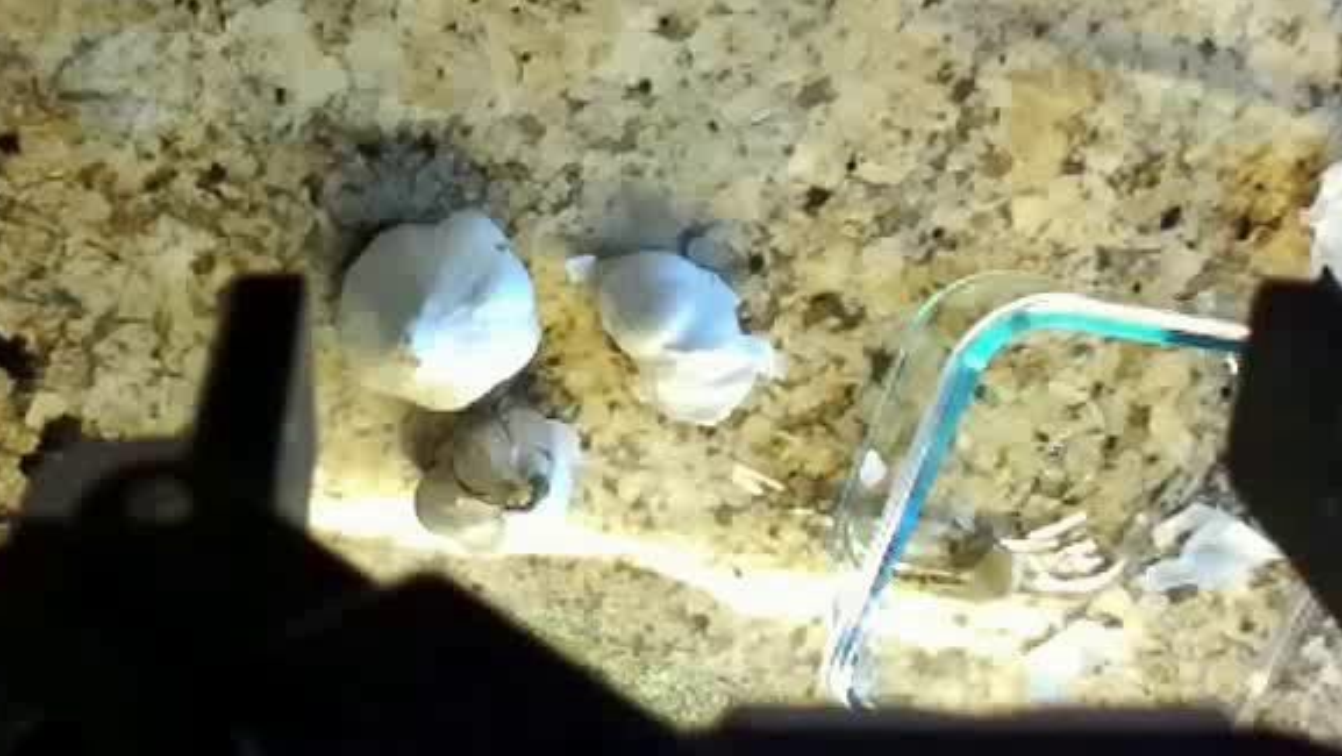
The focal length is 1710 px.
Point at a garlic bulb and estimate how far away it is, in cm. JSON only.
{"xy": [438, 289], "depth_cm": 50.5}
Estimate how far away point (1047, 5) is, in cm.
53.6
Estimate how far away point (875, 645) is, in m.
0.634
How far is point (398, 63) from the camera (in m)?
0.509
